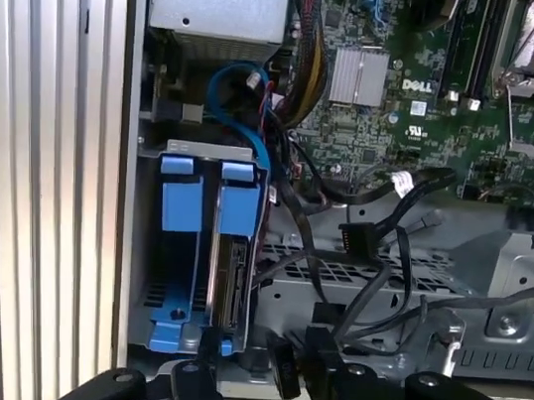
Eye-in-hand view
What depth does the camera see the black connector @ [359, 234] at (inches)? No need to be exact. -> 6 in
